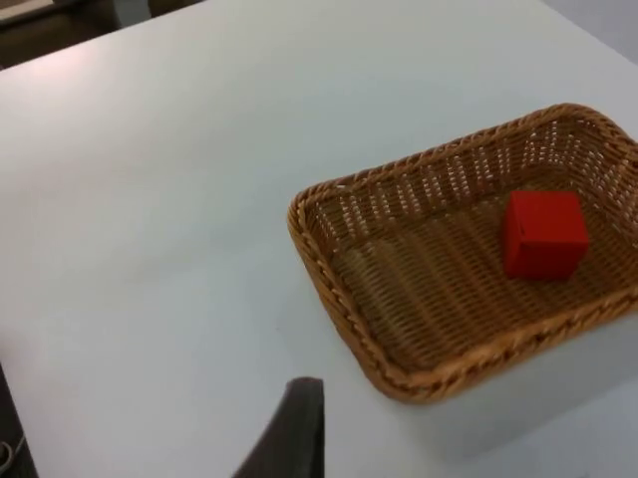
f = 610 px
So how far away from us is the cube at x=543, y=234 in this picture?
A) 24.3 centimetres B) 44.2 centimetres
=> B) 44.2 centimetres
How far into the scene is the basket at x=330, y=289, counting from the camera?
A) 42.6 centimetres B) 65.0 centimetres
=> A) 42.6 centimetres
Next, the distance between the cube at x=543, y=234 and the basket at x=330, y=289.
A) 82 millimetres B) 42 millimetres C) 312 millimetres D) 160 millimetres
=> D) 160 millimetres
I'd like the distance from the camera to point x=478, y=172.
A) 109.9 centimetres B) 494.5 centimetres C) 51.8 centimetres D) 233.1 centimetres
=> C) 51.8 centimetres
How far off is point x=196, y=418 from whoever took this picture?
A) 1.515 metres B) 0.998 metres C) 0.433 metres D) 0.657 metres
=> C) 0.433 metres
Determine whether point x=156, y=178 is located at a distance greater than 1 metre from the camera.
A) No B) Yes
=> A) No
